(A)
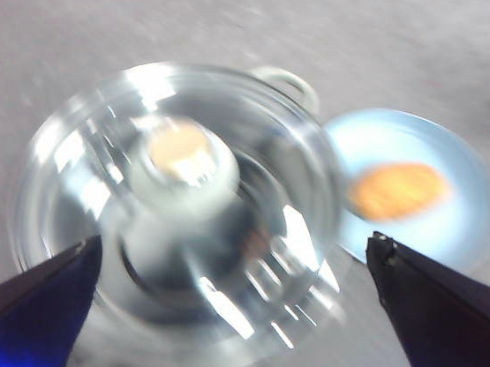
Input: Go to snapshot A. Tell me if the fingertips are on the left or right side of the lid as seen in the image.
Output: Right
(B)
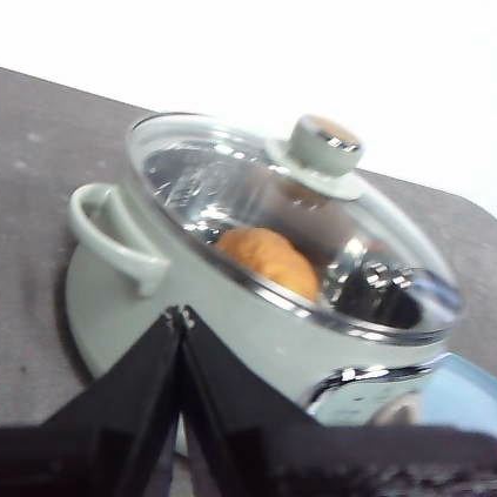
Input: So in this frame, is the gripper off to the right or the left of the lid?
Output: Left
